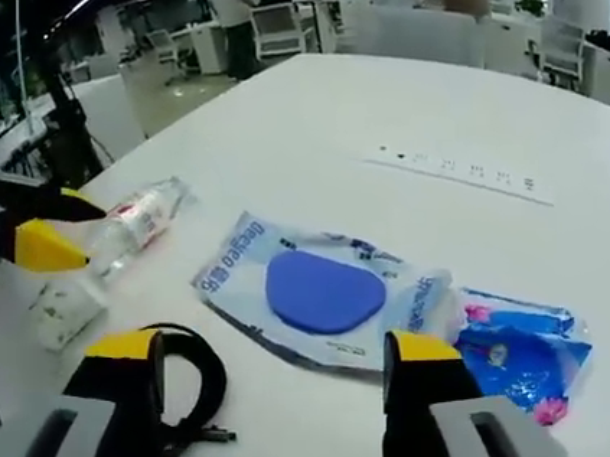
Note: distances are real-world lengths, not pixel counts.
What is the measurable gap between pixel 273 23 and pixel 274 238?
287.2 cm

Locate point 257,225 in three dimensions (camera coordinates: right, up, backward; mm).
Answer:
(-49, 3, -312)

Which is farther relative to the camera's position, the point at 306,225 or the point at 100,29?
the point at 100,29

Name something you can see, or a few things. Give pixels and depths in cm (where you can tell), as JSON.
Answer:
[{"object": "blue wrapper", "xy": [518, 352]}, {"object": "table", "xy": [482, 107], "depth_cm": 51.4}, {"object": "bottle", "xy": [129, 222], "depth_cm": 30.3}, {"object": "packet", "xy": [320, 290], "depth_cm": 26.2}, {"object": "cable", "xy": [186, 388]}]

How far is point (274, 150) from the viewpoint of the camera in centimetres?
47.0

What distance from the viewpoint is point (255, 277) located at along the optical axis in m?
0.286

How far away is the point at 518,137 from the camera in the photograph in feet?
1.377

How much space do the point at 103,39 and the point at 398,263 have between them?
5.536m

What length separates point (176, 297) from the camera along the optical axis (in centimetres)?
28.1

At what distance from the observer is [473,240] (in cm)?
29.0

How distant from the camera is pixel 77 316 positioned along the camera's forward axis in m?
0.225

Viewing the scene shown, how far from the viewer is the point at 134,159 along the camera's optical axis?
1.722 ft

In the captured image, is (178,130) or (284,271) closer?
(284,271)

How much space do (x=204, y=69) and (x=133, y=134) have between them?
2.498 meters

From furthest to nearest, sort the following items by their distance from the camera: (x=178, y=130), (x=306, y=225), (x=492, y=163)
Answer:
(x=178, y=130) > (x=492, y=163) > (x=306, y=225)

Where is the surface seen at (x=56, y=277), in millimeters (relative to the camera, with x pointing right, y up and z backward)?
(-244, -57, -227)

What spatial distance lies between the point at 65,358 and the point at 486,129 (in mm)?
689

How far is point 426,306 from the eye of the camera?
0.729 ft
